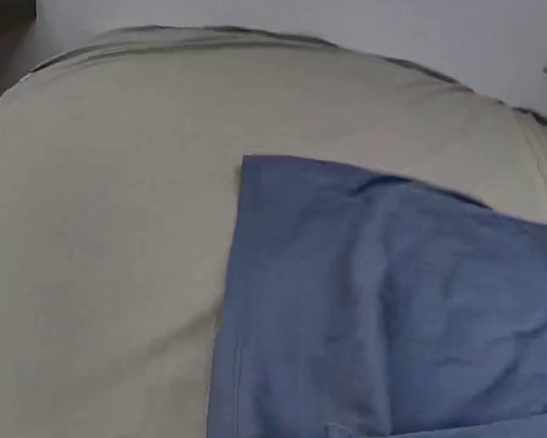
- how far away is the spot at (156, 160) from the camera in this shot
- 47.1 centimeters
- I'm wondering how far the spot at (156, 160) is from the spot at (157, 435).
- 35.9 centimeters
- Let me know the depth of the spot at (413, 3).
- 97.1 centimeters
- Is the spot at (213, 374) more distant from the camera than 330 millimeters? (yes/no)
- no
